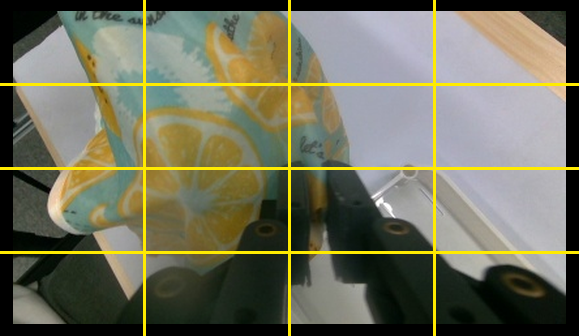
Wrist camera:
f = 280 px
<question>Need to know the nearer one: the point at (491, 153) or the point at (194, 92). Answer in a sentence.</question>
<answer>The point at (194, 92) is closer to the camera.</answer>
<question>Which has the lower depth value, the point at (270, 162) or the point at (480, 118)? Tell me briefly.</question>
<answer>Closer: the point at (270, 162)</answer>
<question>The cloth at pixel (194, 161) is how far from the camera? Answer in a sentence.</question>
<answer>Its depth is about 3.6 in.</answer>
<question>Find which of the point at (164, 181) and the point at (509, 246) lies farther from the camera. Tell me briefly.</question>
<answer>The point at (509, 246).</answer>
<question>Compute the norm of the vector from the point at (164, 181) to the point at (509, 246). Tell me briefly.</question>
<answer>11.5 in or so.</answer>
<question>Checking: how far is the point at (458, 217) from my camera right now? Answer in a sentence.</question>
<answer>The point at (458, 217) sits about 11.4 in away.</answer>
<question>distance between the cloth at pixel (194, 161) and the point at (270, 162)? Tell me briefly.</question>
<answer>About 1.1 in.</answer>
